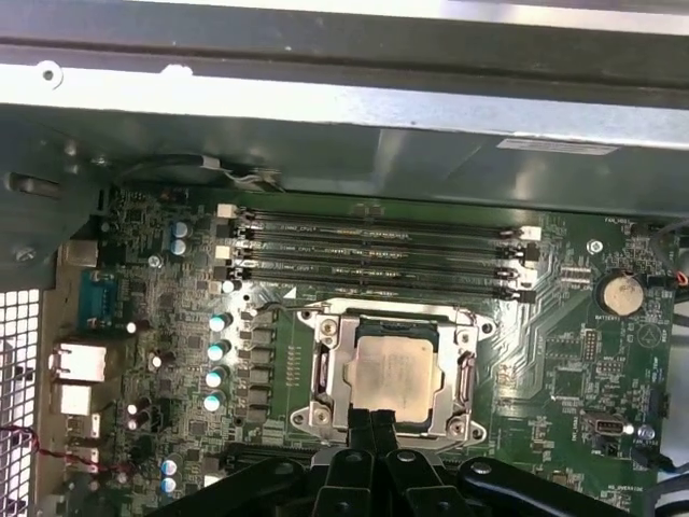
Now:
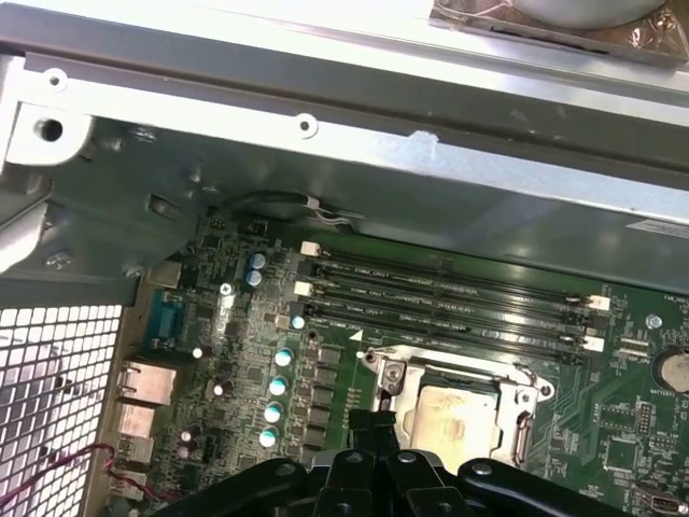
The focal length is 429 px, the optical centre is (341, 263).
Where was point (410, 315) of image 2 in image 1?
[342, 267]
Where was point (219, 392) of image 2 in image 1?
[158, 363]
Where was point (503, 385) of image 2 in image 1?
[440, 327]
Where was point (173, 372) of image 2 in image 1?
[104, 349]
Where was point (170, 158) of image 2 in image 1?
[24, 133]
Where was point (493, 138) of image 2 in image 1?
[254, 62]
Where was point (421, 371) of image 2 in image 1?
[356, 321]
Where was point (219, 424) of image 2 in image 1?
[167, 394]
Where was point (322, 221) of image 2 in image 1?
[235, 181]
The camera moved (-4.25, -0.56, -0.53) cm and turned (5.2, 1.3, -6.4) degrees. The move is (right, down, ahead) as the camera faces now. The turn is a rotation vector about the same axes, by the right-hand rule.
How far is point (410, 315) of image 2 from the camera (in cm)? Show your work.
Match in image 1: (342, 267)
Lens distortion: small
Without the rotation = (342, 267) rotated by (-5.2, -1.3, 6.4) degrees = (330, 306)
Disparity in x = 330 - 410 = -80 px
Pixels from centre = 330 - 341 = -11 px
Depth = (focal length · move right - pixels from centre · move ahead) / disparity = (429 · (-4.25) - (-11) · (-0.53)) / (-80) = (-1823.25 - 5.83) / (-80) = -1829.08 / (-80) = 22.9 cm
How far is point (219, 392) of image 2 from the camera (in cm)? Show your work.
Match in image 1: (158, 363)
Lens distortion: small
Without the rotation = (158, 363) rotated by (-5.2, -1.3, 6.4) degrees = (129, 384)
Disparity in x = 129 - 219 = -90 px
Pixels from centre = 129 - 341 = -212 px
Depth = (focal length · move right - pixels from centre · move ahead) / disparity = (429 · (-4.25) - (-212) · (-0.53)) / (-90) = (-1823.25 - 112.36) / (-90) = -1935.61 / (-90) = 21.5 cm
